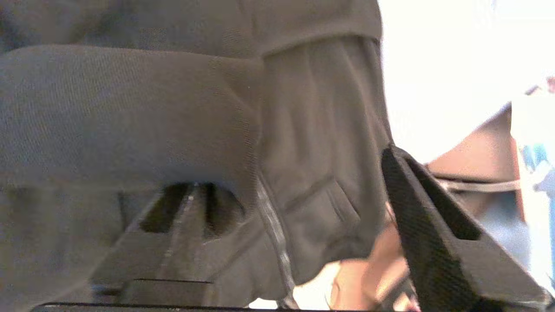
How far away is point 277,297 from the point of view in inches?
15.00

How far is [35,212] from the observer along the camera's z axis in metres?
0.188

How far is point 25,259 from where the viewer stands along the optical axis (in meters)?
0.184

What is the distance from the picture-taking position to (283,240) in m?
0.341

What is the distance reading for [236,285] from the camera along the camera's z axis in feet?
1.007

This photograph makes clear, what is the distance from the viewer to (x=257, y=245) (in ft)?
1.038

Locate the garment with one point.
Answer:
(130,108)

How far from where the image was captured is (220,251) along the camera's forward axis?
0.281 meters

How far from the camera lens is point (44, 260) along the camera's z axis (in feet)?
0.618
